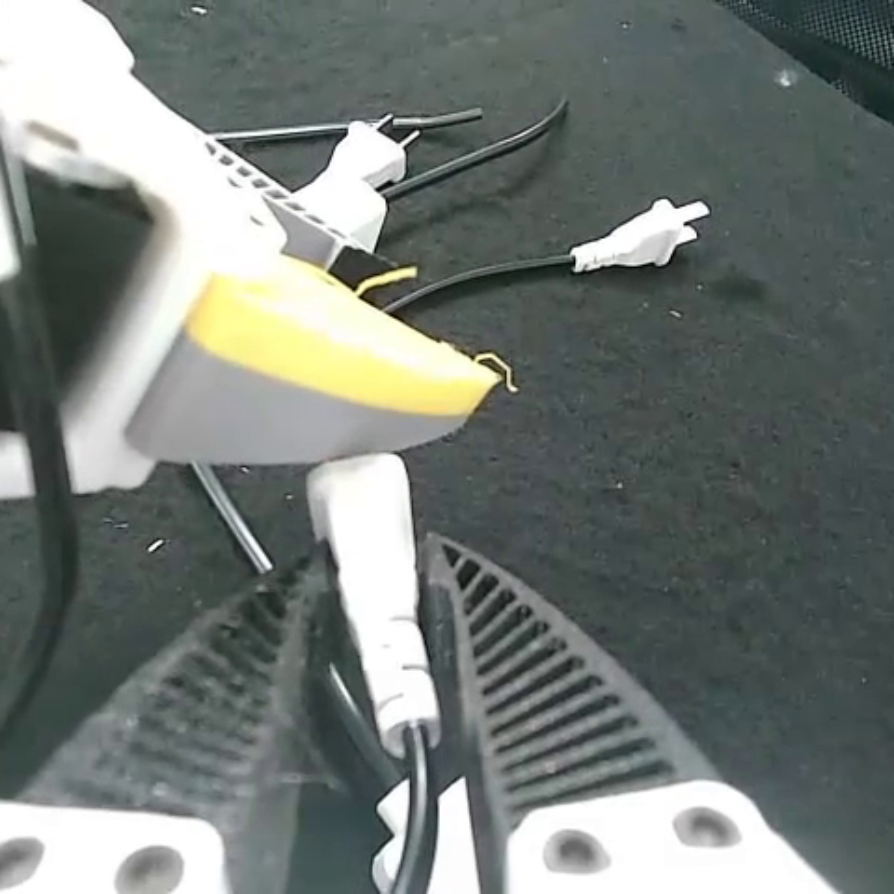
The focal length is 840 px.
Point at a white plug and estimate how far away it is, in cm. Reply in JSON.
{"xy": [647, 241], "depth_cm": 29.9}
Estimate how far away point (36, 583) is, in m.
0.195
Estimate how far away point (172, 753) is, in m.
0.085
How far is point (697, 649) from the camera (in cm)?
22.0
